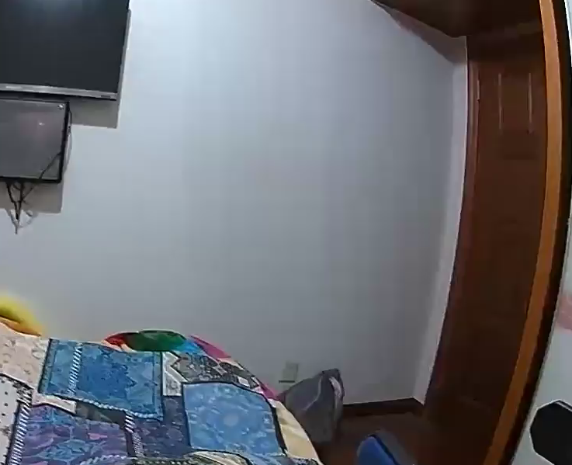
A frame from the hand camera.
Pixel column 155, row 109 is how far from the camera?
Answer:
1.69 m
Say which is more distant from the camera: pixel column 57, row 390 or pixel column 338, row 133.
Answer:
Pixel column 338, row 133
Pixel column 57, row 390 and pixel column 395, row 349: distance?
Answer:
1.89 m
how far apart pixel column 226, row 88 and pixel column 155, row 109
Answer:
0.30 m
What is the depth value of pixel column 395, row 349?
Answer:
2.38 m
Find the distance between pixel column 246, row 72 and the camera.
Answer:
1.85 m
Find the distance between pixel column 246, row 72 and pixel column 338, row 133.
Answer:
0.48 m
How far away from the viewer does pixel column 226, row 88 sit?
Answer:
1.81 m
